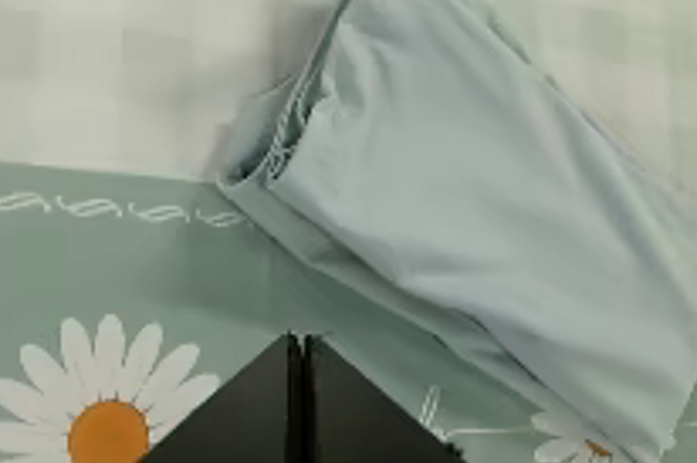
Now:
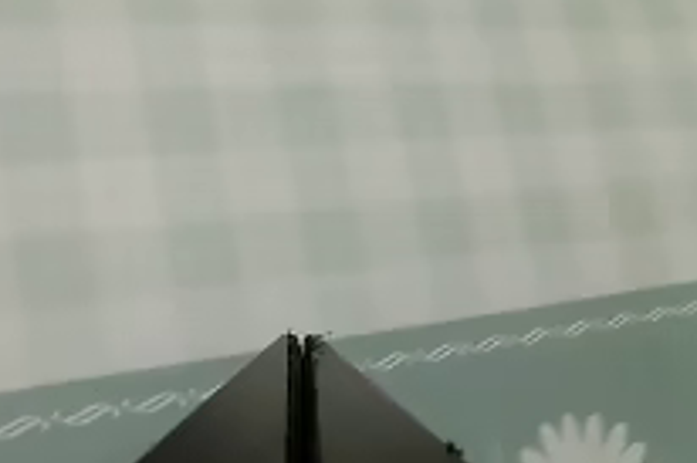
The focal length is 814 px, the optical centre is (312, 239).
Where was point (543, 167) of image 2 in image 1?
[609, 90]
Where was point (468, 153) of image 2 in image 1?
[543, 59]
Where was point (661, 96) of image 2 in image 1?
out of view
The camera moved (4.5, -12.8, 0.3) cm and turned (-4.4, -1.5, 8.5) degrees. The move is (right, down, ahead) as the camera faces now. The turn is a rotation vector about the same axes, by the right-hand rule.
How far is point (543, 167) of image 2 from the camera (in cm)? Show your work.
Match in image 1: (609, 90)
Lens distortion: small
Without the rotation = (609, 90) rotated by (4.4, 1.5, -8.5) degrees = (609, -23)
Parallax in y = -23 − 167 = -190 px
Pixels from centre = -23 − 239 = -262 px
Depth = (focal length × move down − pixels from centre × move ahead) / parallax = (814 × (-12.8) − (-262) × 0.3) / (-190) = (-10419.2 − (-78.6)) / (-190) = -10340.6 / (-190) = 54.4 cm
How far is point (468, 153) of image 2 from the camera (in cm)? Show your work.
Match in image 1: (543, 59)
Lens distortion: small
Without the rotation = (543, 59) rotated by (4.4, 1.5, -8.5) degrees = (537, -44)
Parallax in y = -44 − 153 = -197 px
Pixels from centre = -44 − 239 = -283 px
Depth = (focal length × move down − pixels from centre × move ahead) / parallax = (814 × (-12.8) − (-283) × 0.3) / (-197) = (-10419.2 − (-84.9)) / (-197) = -10334.3 / (-197) = 52.5 cm
